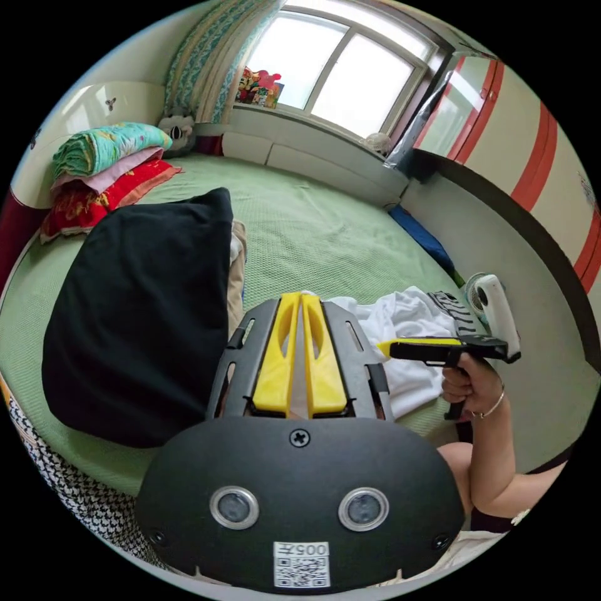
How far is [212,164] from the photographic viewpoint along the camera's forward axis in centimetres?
85.8

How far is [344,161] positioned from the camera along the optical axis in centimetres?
124.8

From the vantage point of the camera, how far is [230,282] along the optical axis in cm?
27.8

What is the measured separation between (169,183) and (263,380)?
990 millimetres

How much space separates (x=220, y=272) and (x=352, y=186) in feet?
5.727

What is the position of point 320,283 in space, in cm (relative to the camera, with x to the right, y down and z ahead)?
(4.6, -5.5, 45.8)

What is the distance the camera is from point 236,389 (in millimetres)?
65

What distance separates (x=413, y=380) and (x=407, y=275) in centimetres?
50.9

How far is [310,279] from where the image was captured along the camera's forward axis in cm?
45.1

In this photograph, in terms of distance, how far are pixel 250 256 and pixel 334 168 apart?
4.840ft

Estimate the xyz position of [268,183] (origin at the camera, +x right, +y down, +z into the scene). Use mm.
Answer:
(-201, -703, 869)

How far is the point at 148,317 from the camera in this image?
0.527ft

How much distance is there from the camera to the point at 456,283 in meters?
1.073

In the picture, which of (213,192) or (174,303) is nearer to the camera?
(174,303)

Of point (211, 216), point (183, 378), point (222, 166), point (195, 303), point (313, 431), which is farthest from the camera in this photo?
point (222, 166)

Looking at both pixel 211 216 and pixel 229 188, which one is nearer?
pixel 211 216

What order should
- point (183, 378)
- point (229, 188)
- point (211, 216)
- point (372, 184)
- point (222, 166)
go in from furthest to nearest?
point (372, 184), point (222, 166), point (229, 188), point (211, 216), point (183, 378)

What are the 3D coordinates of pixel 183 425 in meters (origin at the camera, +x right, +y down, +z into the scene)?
(-0.138, 0.139, 0.143)

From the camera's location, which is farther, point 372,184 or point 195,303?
point 372,184

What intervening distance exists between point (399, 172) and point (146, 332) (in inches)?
83.30

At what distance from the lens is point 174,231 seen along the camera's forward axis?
0.218 metres

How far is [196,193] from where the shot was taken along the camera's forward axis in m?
0.560

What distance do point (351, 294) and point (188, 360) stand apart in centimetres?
42.3
